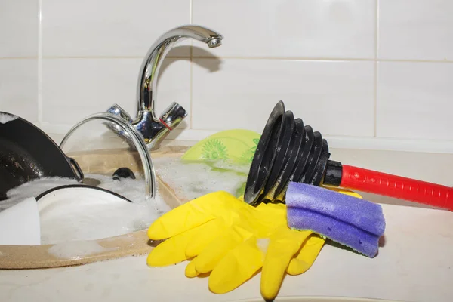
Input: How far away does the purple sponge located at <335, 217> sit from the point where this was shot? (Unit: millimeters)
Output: about 722 millimeters
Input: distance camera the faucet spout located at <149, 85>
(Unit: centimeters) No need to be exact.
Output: about 104 centimeters
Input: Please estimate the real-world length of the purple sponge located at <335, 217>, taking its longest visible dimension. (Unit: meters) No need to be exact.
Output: about 0.11 meters
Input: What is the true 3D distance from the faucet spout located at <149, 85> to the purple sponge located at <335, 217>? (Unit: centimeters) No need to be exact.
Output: about 44 centimeters
